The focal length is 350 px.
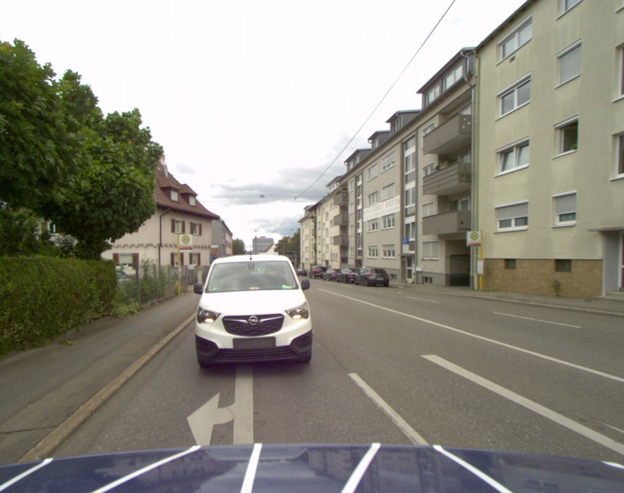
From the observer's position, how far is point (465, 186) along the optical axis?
73.7 feet

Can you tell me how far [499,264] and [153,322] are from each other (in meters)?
17.5

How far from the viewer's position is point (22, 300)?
486 cm

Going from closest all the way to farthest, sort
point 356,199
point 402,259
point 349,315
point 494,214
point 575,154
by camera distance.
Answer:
point 349,315 < point 575,154 < point 494,214 < point 402,259 < point 356,199

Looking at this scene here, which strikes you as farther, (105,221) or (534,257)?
(534,257)

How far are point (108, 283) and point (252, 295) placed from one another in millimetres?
4931

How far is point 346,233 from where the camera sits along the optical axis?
165 feet

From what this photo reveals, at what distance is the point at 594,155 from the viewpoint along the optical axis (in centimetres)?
1510

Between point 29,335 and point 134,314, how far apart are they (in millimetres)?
5119

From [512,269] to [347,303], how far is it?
955cm

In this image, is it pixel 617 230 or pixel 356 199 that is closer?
pixel 617 230

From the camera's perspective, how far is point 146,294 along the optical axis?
477 inches

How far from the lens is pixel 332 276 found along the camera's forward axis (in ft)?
124

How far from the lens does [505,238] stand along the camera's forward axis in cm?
1944

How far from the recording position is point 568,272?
634 inches

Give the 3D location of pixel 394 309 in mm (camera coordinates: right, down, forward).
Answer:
(2794, 2284, 12975)

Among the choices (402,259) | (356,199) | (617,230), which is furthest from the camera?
(356,199)

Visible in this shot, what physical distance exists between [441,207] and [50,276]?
24.2 metres

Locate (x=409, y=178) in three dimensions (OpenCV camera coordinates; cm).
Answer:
(765, -554, 3116)

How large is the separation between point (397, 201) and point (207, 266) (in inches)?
701

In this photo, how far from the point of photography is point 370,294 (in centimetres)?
1964

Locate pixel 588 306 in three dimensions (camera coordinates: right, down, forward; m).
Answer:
(9.62, 2.22, 14.02)
